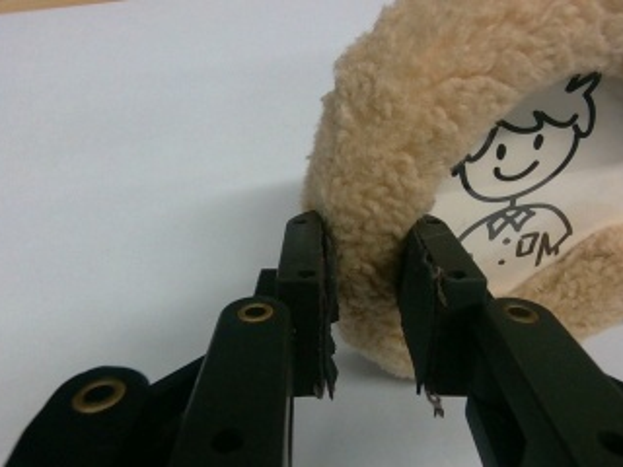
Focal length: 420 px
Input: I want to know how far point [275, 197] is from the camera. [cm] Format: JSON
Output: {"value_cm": 19.7}
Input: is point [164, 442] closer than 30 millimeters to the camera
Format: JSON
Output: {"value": false}
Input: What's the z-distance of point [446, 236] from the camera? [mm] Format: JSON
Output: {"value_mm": 90}
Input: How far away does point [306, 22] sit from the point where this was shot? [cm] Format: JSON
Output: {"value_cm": 28.6}
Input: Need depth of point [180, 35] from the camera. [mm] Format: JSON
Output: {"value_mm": 272}
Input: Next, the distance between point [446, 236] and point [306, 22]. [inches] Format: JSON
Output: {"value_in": 9.6}
